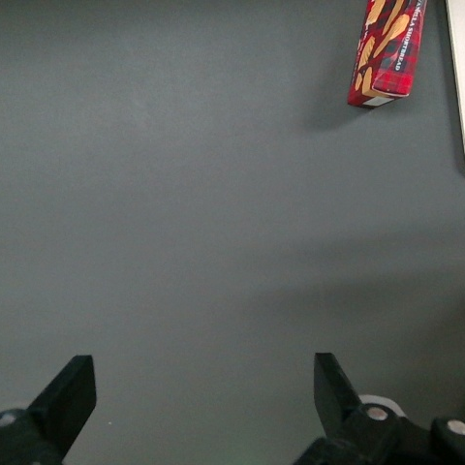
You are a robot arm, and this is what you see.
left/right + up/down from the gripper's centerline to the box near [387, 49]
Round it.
Right by 18 cm, up by 21 cm
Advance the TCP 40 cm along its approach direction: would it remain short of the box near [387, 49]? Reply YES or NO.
NO
